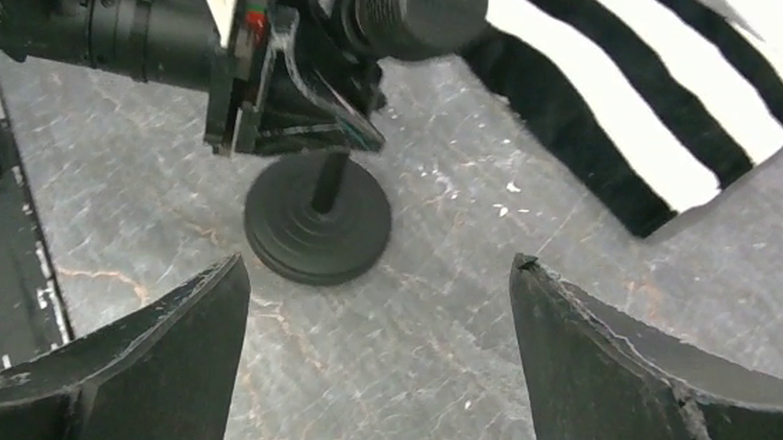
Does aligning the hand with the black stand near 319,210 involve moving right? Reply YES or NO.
NO.
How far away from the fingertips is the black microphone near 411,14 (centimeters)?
~11.8 cm.
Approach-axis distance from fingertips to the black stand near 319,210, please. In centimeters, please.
~20.2 cm.
